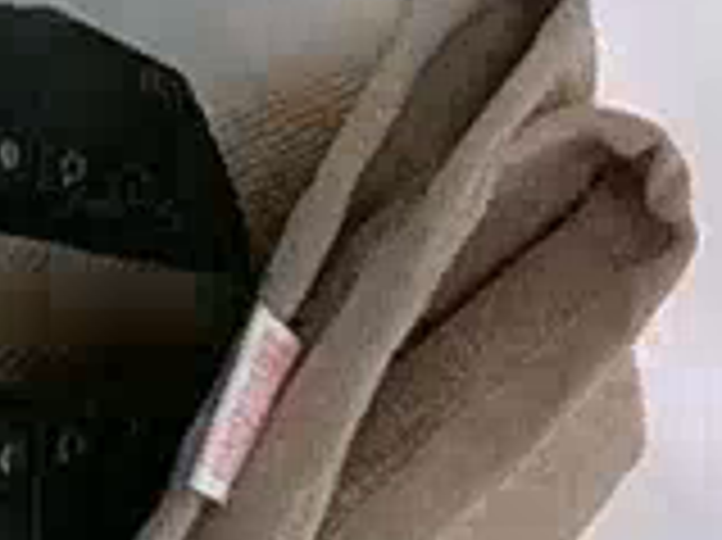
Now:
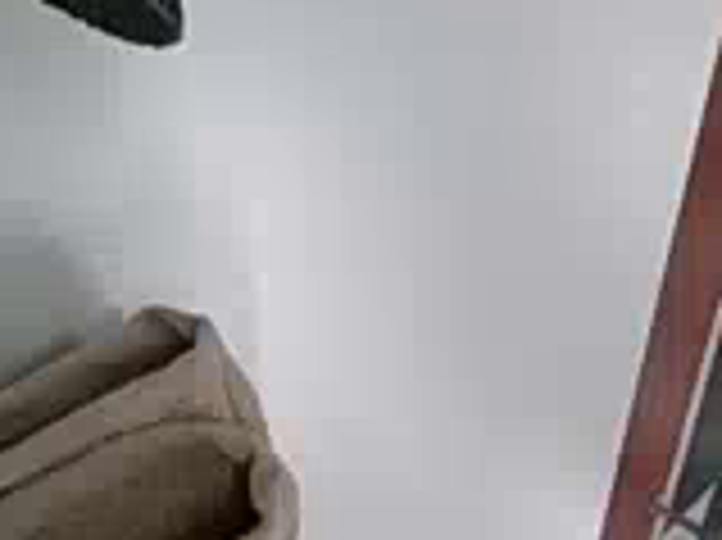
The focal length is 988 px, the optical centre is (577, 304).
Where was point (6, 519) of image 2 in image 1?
moved
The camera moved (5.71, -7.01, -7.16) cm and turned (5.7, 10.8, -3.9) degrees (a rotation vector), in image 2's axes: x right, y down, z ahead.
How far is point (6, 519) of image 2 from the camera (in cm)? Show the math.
In image 1: it moved, so can't triangulate
Depth ≈ 24.6 cm
